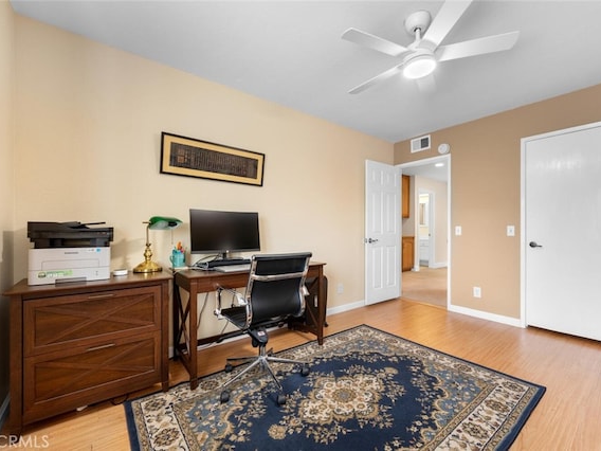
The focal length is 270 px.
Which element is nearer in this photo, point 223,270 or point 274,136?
point 223,270

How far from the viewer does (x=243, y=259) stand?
7.94 feet

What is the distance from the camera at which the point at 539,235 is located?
282 cm

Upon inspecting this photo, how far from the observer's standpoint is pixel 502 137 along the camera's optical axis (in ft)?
10.2

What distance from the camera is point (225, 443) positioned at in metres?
1.40

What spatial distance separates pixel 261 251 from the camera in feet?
9.49

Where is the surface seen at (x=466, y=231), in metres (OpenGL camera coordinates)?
(2.14, -0.07, -3.42)

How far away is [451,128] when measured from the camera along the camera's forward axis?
354 centimetres

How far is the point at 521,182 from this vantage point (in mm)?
2934

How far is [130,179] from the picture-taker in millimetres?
2198

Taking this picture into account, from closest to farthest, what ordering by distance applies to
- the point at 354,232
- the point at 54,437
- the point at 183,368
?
the point at 54,437 < the point at 183,368 < the point at 354,232

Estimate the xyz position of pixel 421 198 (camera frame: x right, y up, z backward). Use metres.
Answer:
(3.52, 0.78, -7.73)

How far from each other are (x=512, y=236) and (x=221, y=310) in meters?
3.21

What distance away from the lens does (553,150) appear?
273 centimetres

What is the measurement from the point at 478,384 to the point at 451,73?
2483mm

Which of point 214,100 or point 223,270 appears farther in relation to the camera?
point 214,100

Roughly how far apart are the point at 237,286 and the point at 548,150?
341 cm

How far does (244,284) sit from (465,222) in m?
2.90

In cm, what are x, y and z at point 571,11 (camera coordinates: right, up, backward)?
(168, 133, -162)

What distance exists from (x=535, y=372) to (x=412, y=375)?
3.21ft

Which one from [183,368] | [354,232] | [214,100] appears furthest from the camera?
[354,232]

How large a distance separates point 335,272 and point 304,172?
135 centimetres

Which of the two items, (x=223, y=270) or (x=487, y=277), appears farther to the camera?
(x=487, y=277)
